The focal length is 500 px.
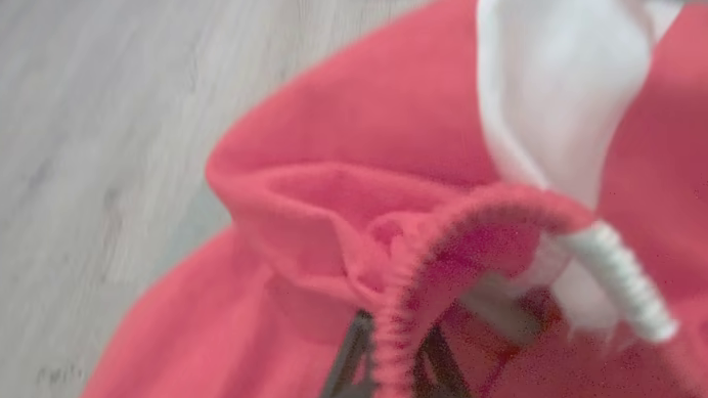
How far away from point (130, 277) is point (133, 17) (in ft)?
2.54

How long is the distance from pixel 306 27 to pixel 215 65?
20.0cm

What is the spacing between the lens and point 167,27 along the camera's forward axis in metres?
1.22

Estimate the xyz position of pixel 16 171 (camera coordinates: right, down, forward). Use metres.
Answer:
(-0.623, -0.048, 0.982)

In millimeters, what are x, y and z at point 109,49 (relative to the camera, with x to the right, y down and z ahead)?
(-537, -325, 1206)

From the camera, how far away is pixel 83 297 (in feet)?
2.45

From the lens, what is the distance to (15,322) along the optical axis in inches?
29.21

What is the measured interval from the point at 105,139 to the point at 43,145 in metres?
0.14

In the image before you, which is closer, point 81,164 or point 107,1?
point 81,164

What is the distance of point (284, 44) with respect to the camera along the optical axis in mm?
1069

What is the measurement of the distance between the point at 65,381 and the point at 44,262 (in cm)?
23.2

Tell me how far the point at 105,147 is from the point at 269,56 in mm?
352

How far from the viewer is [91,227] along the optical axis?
2.754 ft

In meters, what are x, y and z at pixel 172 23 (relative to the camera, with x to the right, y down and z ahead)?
(-0.403, -0.388, 1.223)

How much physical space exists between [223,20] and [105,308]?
71.3cm

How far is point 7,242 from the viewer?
0.86 m

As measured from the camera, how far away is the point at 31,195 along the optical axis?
92.4cm

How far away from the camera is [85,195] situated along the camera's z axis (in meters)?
0.89

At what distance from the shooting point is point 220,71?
3.454ft
